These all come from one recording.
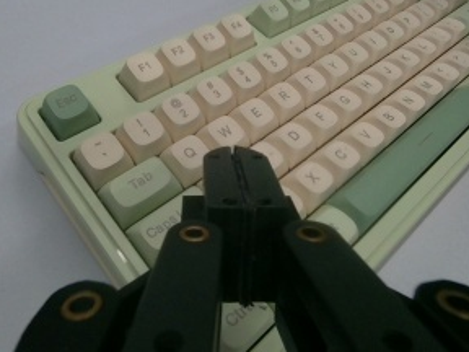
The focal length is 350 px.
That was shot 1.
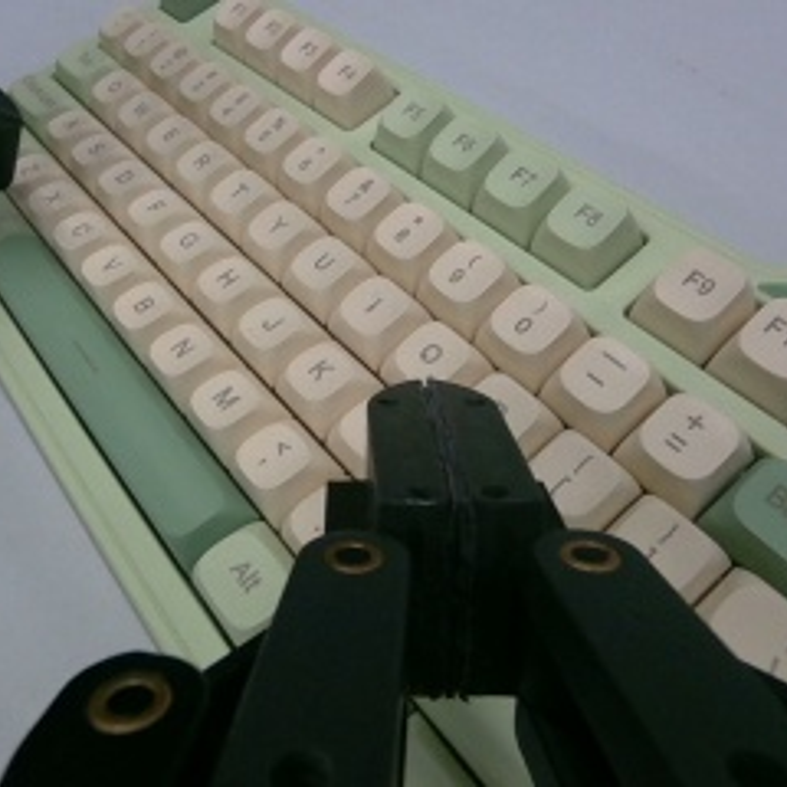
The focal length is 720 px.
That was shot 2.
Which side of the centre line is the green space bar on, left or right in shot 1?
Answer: right
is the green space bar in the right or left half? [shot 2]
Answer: left
